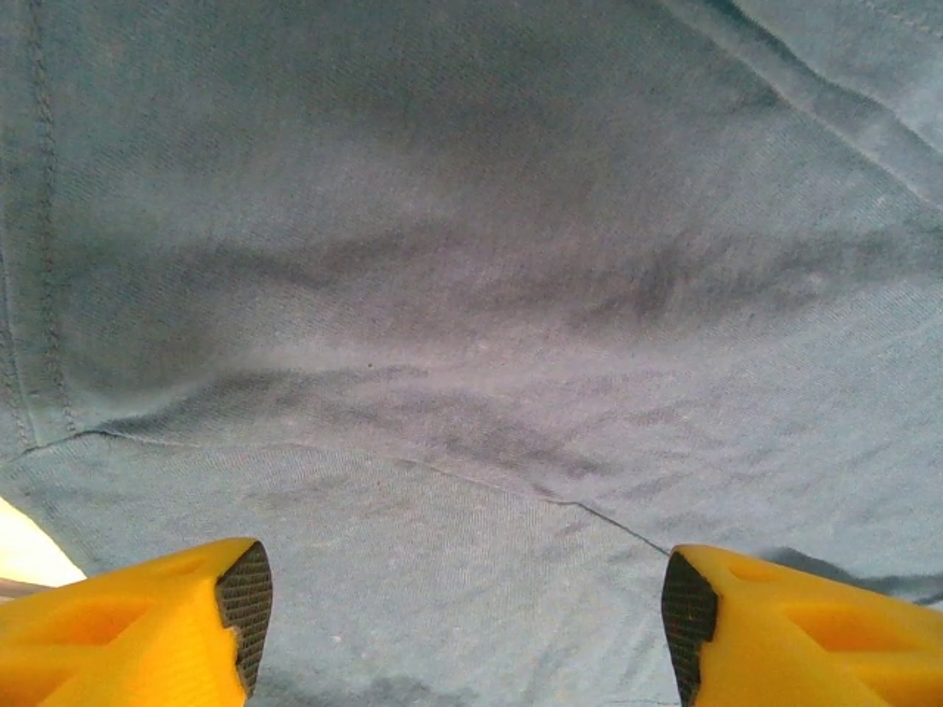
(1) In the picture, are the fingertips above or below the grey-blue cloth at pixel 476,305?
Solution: The fingertips appear below the grey-blue cloth at pixel 476,305 in the picture.
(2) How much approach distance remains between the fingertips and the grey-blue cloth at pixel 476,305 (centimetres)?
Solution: That'd be 4.3 cm.
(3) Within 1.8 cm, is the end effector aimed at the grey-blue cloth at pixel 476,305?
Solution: no
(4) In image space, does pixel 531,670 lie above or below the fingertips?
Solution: Pixel 531,670 appears below the fingertips in the camera image.
